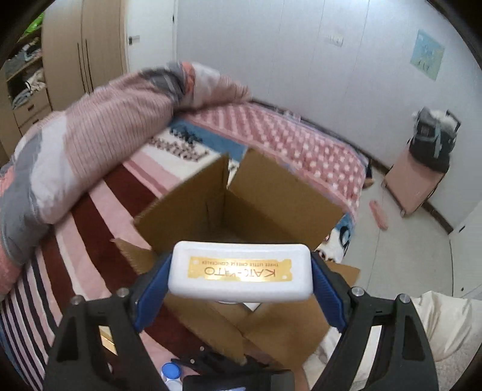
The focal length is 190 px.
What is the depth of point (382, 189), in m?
1.344
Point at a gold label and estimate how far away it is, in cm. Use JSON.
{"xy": [241, 271], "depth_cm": 9.5}
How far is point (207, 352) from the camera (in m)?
0.188
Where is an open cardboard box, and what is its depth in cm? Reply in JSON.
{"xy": [271, 192], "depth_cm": 23.6}
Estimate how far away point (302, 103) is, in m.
1.620
